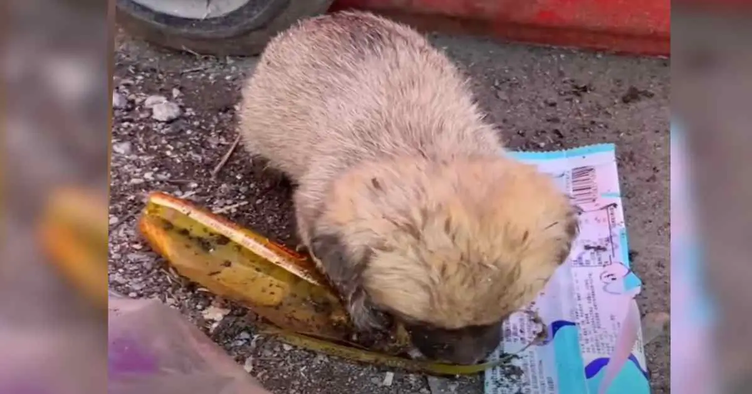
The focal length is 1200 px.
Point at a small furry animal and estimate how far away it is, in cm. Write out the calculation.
Position in the image: (405, 184)
Endpoints: (284, 33), (507, 316)
Span in the image = sqrt((507 - 284)^2 + (316 - 33)^2) = 360 px
Actual span ≈ 16.7 cm
Distance from the camera = focal length * actual span / span in the image = 1200 * 16.7 / 360 = 55.7 cm
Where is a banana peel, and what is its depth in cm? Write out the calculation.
Position in the image: (271, 282)
Endpoints: (144, 213), (472, 372)
Span in the image = sqrt((472 - 144)^2 + (372 - 213)^2) = 365 px
Actual span ≈ 17.2 cm
Distance from the camera = focal length * actual span / span in the image = 1200 * 17.2 / 365 = 56.5 cm
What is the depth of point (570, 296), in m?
0.57
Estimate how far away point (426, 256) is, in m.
0.51
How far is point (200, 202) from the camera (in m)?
0.56
